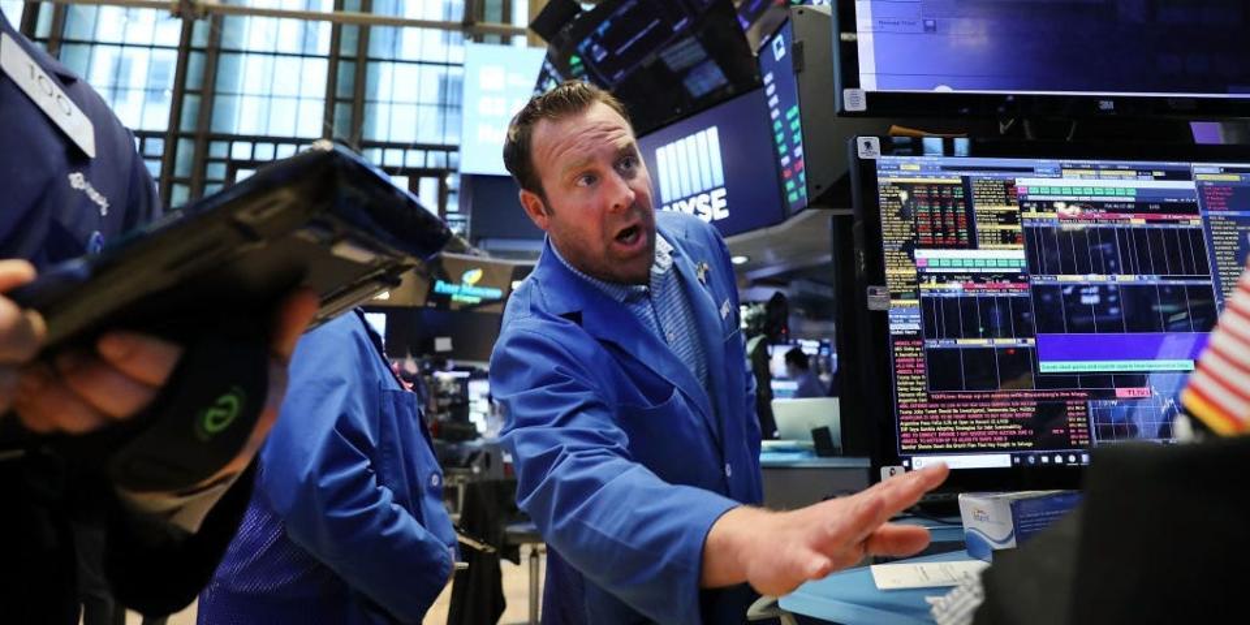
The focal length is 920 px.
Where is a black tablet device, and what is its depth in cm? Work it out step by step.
Position in the image: (245, 251)
Edge pixels: (18, 302), (425, 208)
Apparent span = √((425 − 18)² + (302 − 208)²) = 418 px
Actual span ≈ 31.2 cm
Distance from the camera = focal length × actual span ÷ apparent span = 920 × 31.2 ÷ 418 = 68.7 cm
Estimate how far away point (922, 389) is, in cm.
115.4
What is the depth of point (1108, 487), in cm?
55.7
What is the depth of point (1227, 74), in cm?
131.6
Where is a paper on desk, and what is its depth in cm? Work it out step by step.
Position in the image: (925, 574)
Edge pixels: (873, 578), (988, 565)
Apparent span = √((988 − 873)² + (578 − 565)²) = 116 px
Actual span ≈ 13.6 cm
Distance from the camera = focal length × actual span ÷ apparent span = 920 × 13.6 ÷ 116 = 107.9 cm
